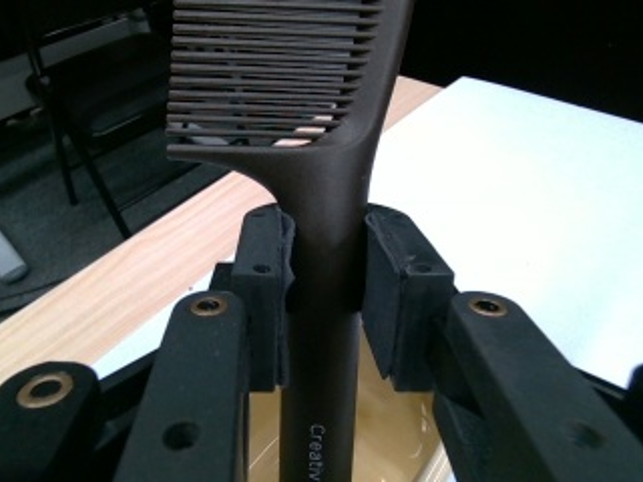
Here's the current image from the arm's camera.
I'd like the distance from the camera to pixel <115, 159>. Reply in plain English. I'd say 149.0 cm.
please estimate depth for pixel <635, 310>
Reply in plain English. That's 27.9 cm.
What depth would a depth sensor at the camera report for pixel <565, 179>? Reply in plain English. It's about 36.8 cm away.
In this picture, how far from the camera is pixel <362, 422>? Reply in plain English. Estimated at 21.5 cm.
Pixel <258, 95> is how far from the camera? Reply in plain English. About 9.5 cm from the camera.
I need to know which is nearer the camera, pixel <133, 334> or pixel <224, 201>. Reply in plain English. Pixel <133, 334>.
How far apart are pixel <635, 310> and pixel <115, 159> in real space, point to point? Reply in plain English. Straight line: 155.6 cm.
